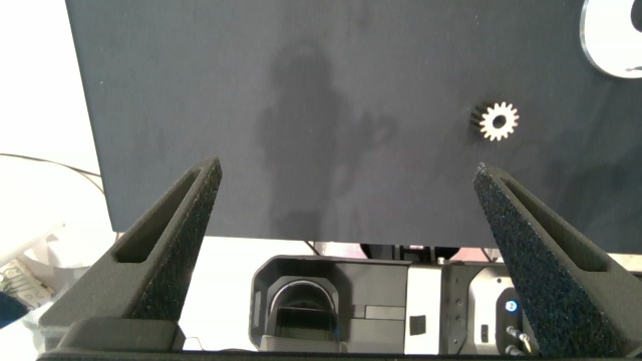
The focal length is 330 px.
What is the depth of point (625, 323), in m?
0.065
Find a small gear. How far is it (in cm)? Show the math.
Position in the image: (494, 118)
Endpoints: (495, 103), (495, 138)
Span in the image = 138 − 103 = 35 px
Real span ≈ 3.8 cm
Distance = focal length × real span ÷ span in the image = 330 × 3.8 ÷ 35 = 35.8 cm
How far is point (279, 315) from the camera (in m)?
0.354
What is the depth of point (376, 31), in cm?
33.6
